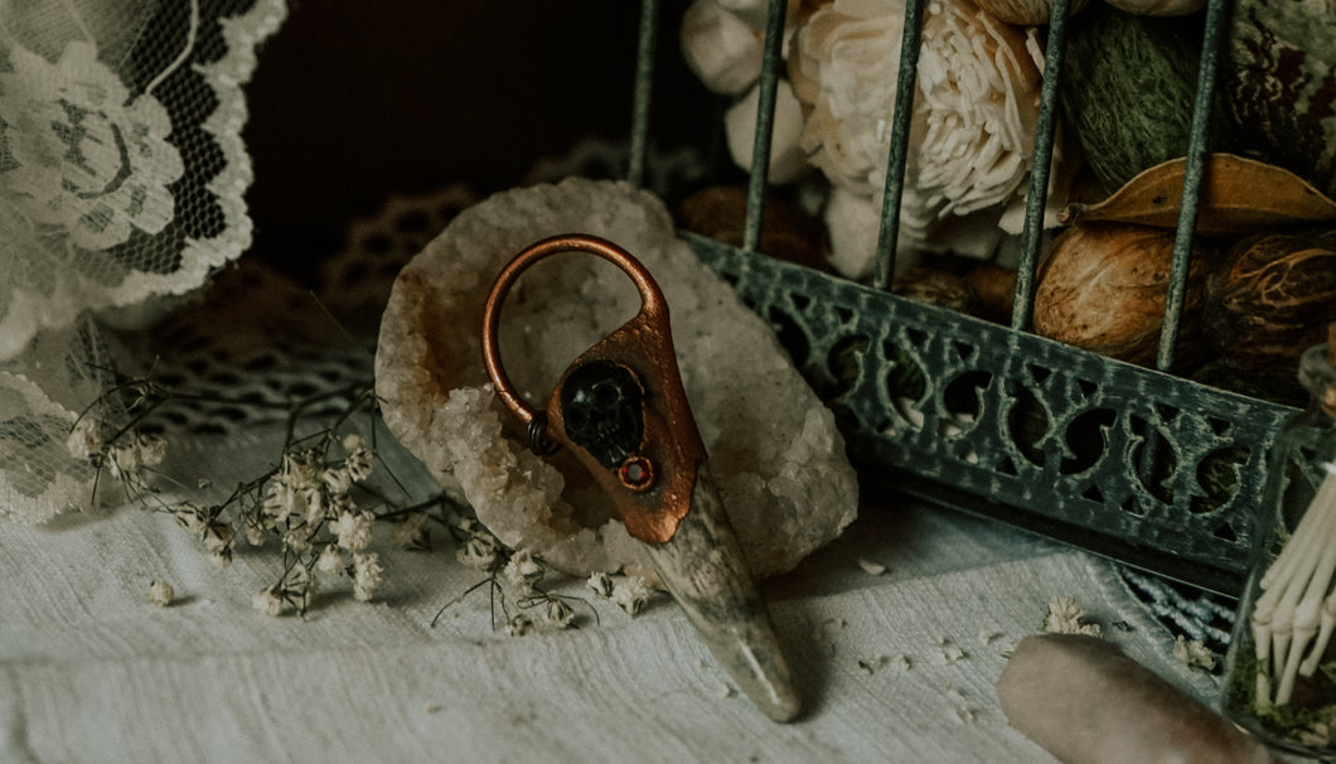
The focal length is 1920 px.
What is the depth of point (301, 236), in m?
0.392
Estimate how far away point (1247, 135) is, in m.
0.301
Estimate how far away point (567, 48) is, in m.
0.401
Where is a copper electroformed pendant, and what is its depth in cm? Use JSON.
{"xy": [650, 470], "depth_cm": 29.3}
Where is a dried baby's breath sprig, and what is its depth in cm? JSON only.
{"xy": [272, 499], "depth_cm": 31.1}
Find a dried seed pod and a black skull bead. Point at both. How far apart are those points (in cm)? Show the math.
Dried seed pod: at (1117, 293), depth ≈ 30.8 cm
Black skull bead: at (604, 410), depth ≈ 29.0 cm
Difference in the image plane ≈ 8.4 cm
Depth difference = 30.8 − 29.0 = 1.8 cm
Total distance = √(difference in the image plane² + depth difference²) = √(8.4² + 1.8²) = 8.6 cm
